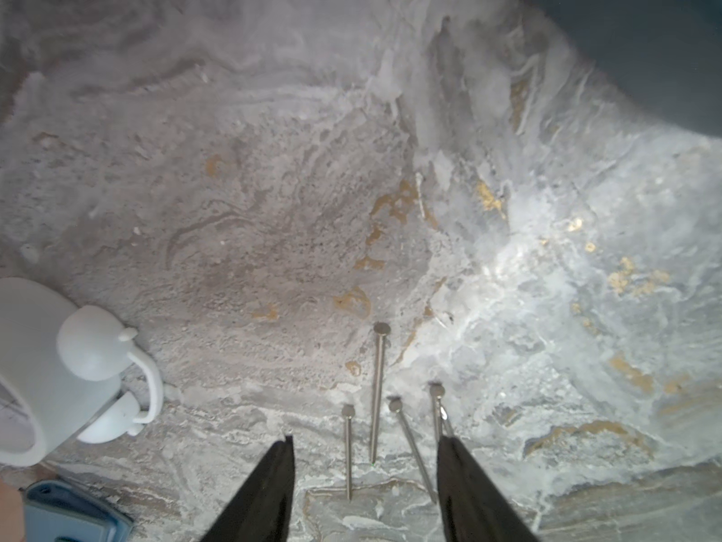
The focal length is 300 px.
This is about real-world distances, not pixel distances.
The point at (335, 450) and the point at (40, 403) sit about 14.1 centimeters from each other.
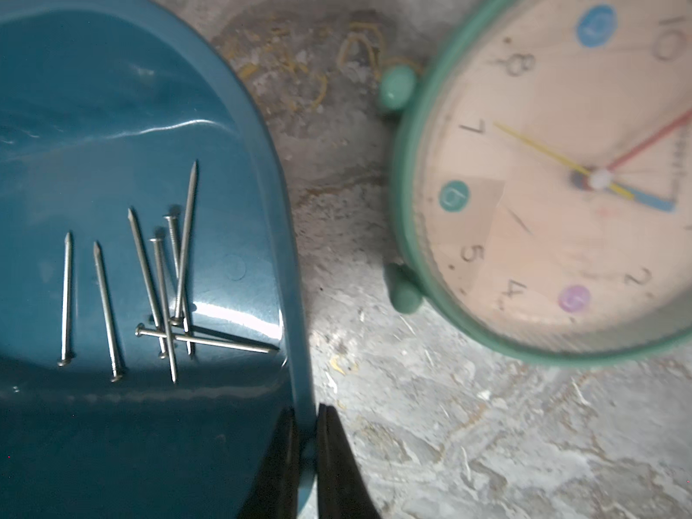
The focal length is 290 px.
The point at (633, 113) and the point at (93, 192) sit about 21.9 centimeters from each other.
